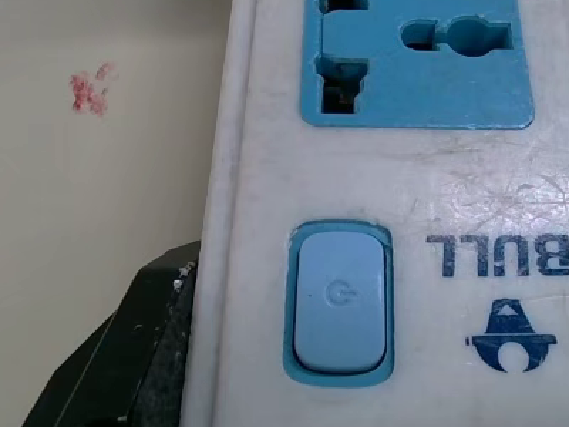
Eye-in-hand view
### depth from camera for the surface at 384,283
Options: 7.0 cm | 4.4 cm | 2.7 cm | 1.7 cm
7.0 cm

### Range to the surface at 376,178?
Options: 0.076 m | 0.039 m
0.076 m

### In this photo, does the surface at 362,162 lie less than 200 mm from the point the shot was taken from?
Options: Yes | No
Yes

